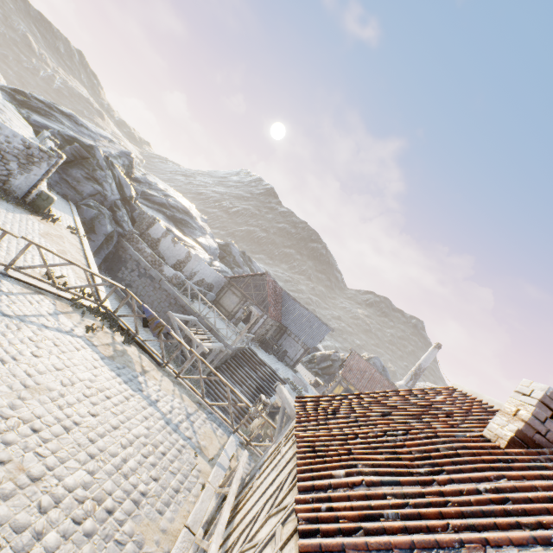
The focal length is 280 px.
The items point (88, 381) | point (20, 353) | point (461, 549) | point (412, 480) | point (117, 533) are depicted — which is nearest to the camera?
point (461, 549)

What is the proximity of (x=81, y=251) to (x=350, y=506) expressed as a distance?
16.1m

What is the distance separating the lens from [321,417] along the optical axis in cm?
589

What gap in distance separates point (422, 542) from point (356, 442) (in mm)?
2075

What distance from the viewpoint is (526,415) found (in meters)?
4.25

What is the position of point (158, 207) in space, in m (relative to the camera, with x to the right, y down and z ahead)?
(-14.22, -8.28, 33.34)

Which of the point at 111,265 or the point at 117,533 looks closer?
the point at 117,533

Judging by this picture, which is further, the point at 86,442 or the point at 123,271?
the point at 123,271

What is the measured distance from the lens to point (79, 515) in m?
4.45

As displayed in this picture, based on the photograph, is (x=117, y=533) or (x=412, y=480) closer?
(x=412, y=480)

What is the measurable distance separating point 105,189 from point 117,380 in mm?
20444

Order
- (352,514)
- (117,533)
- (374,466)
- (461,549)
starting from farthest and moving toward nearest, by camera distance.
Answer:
(117,533) > (374,466) > (352,514) > (461,549)

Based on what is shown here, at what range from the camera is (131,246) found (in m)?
23.8

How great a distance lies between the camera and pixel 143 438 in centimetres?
673

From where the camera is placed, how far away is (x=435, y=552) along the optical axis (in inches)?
101

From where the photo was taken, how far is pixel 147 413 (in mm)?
7594

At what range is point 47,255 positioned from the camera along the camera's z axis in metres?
11.3

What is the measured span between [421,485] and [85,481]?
554 cm

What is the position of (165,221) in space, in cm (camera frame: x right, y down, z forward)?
(-1304, -644, 3247)

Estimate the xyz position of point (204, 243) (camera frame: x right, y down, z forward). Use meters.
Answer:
(-9.83, -4.53, 37.66)

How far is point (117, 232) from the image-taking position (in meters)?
23.6

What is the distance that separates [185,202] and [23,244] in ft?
102

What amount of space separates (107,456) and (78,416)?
1110 millimetres
